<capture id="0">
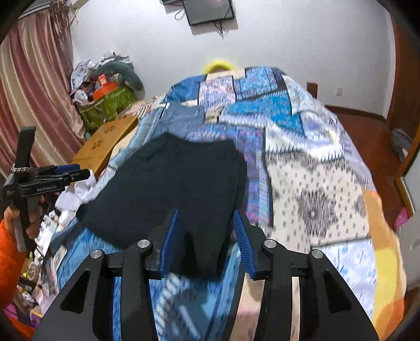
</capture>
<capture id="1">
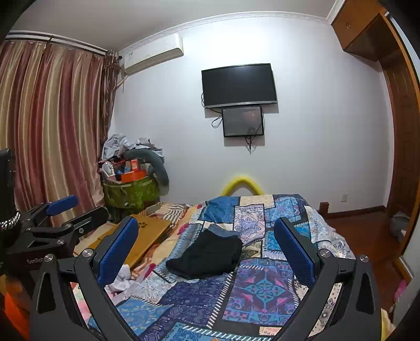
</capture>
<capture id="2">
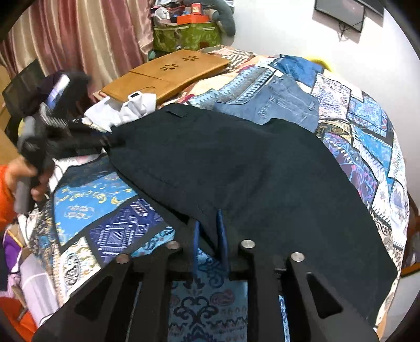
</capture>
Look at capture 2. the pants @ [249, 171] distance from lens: 6.4in
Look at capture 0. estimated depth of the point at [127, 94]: 57.2in
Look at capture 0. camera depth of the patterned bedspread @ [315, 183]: 10.7in
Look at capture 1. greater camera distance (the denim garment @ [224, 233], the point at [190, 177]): the point at [190, 177]
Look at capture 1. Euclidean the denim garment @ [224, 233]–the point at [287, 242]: 27.2in
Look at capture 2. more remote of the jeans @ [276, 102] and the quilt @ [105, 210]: the jeans
